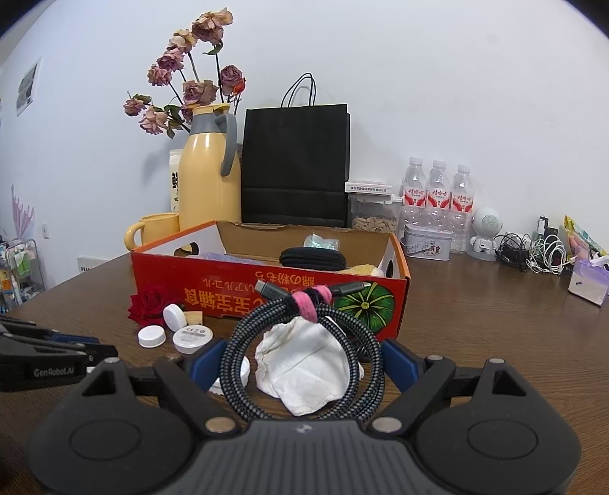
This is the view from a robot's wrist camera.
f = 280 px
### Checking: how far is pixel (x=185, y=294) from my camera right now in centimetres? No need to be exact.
31

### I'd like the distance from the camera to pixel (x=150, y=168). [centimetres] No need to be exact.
82

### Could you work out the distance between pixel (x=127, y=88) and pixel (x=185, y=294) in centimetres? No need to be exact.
100

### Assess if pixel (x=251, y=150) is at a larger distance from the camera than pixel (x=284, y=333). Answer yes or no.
Yes.

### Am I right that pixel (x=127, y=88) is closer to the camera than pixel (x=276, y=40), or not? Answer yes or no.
No.

